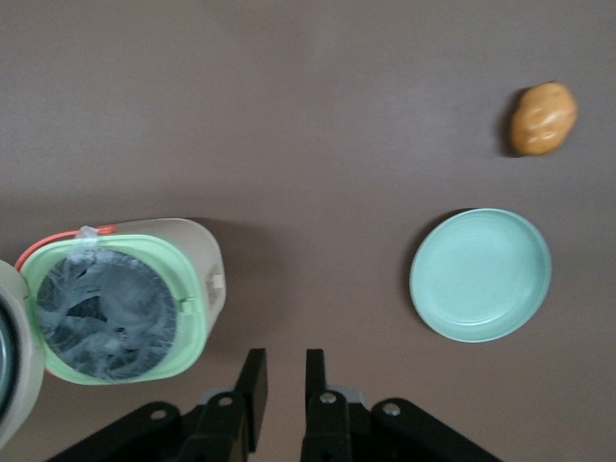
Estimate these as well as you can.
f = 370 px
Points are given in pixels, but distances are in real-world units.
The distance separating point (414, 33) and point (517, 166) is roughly 9.1 inches.
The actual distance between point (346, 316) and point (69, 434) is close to 18.6 inches.
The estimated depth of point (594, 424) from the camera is 23.5 inches.
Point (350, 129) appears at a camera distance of 19.8 inches.
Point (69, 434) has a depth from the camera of 22.7 inches.
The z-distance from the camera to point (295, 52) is 19.0 inches.
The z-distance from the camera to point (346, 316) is 21.8 inches.
